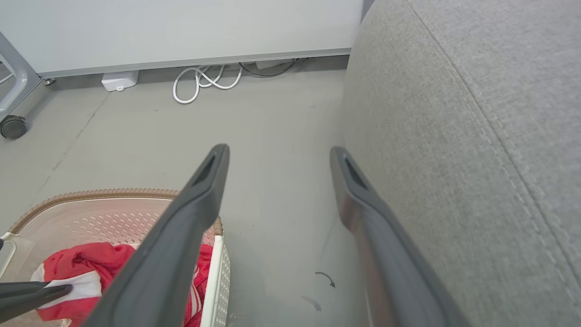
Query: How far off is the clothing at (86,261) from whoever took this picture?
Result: 11.8 inches.
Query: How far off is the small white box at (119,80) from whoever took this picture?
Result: 29.3 inches.
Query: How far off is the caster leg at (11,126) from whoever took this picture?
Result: 25.0 inches.
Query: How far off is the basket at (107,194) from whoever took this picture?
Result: 13.2 inches.
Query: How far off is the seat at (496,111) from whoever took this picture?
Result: 5.5 inches.
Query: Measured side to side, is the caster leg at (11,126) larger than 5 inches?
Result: No.
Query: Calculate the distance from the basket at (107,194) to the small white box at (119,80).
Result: 21.1 inches.
